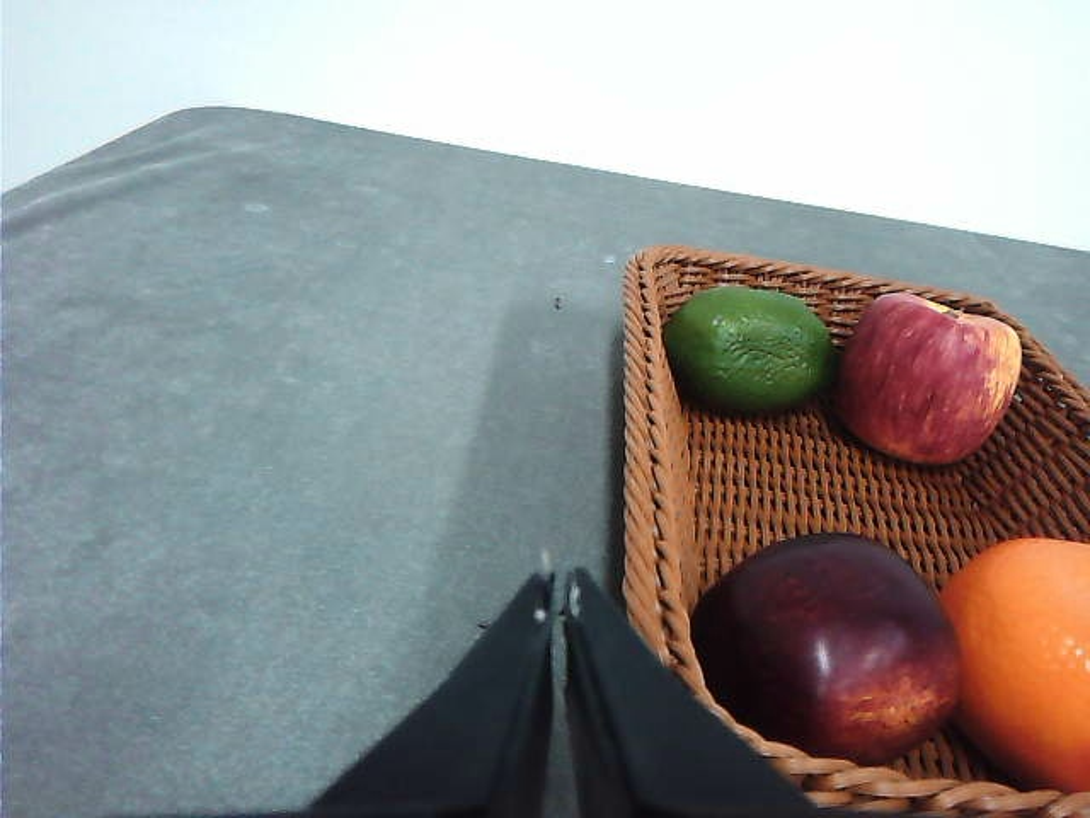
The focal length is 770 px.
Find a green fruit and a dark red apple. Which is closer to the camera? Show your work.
Green fruit: at (746, 350), depth ≈ 34.0 cm
Dark red apple: at (826, 646), depth ≈ 19.1 cm
Depths: 19.1 < 34.0
Closer to the camera: dark red apple
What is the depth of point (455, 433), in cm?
34.8
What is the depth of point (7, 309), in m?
0.377
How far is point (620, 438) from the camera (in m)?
0.361
